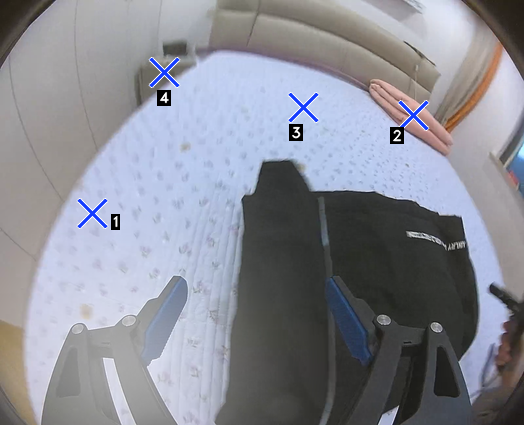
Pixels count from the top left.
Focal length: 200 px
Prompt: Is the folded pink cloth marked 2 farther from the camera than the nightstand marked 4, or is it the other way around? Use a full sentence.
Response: Out of the folded pink cloth marked 2 and the nightstand marked 4, the one further from the camera is the nightstand.

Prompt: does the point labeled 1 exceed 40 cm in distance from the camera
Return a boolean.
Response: false

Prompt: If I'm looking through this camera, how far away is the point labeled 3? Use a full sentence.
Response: Measured from the camera, the point labeled 3 is 59.5 cm away.

